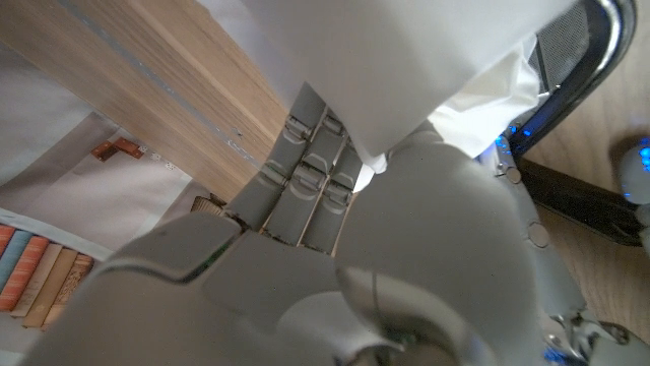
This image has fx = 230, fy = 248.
farther target (pixel 60,115, pixel 288,179) ... pixel 60,115
depth reading for pixel 276,178 ... 0.090 meters
point-to-point distance pixel 295,121–pixel 60,115 ... 0.558 meters
estimated depth of pixel 295,121 ... 0.097 meters
dist pixel 288,179 to pixel 276,178 ... 0.005 meters
